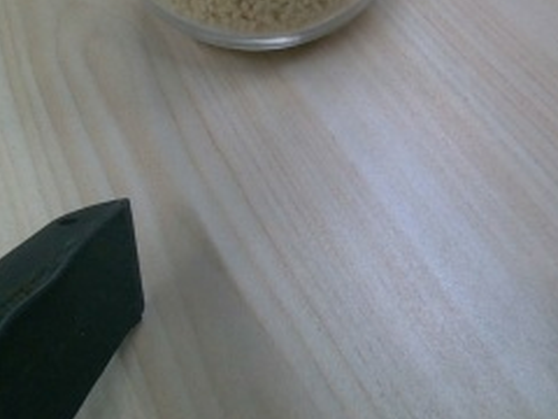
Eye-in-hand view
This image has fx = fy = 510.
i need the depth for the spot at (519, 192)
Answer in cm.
13.9

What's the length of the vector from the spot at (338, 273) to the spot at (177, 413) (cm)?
5.1

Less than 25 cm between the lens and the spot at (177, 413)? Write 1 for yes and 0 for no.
1

